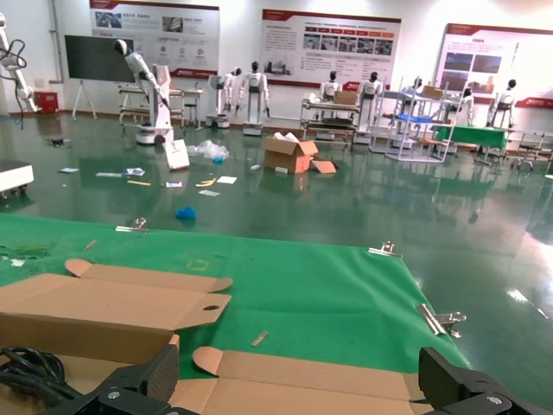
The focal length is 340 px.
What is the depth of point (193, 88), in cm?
665.0
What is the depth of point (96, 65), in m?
6.229
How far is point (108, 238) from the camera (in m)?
0.741
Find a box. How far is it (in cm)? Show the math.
Pixel: (292, 156)
Opposite edges: (265, 153), (310, 158)
Span in pixels = sqrt((310 - 265)^2 + (158 - 153)^2) = 45 px
True span ≈ 58.6 cm
Distance = focal length * true span / span in pixels = 340 * 58.6 / 45 = 442.8 cm
